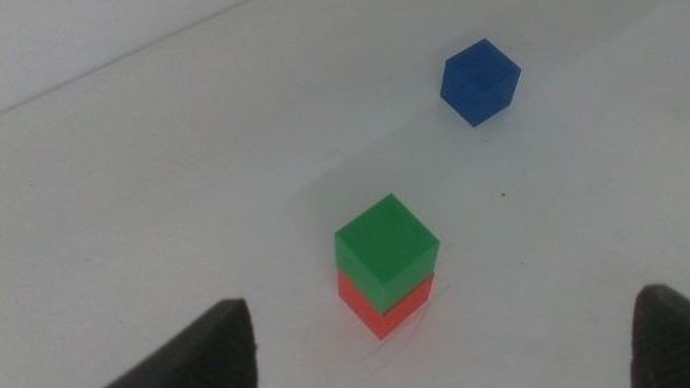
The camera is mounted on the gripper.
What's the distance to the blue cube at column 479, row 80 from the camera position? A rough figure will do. About 0.57 m
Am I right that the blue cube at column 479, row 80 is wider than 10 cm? Nope
